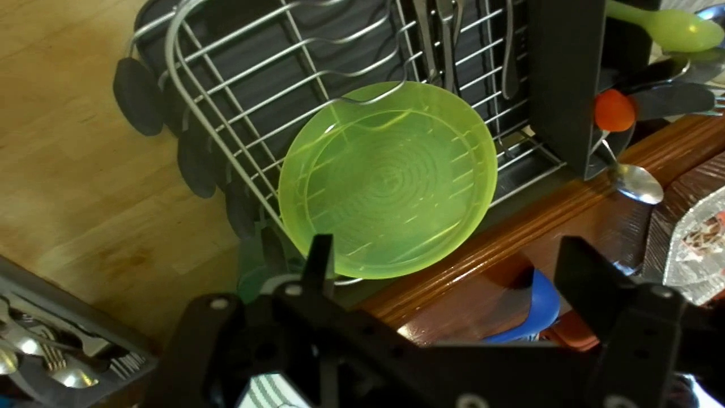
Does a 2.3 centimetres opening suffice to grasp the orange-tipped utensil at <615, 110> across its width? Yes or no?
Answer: no
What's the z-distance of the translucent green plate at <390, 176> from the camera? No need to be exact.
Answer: 36 centimetres from the camera.
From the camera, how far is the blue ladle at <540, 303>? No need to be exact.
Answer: Looks like 49 centimetres.
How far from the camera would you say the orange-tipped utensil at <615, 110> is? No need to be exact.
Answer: Roughly 35 centimetres.
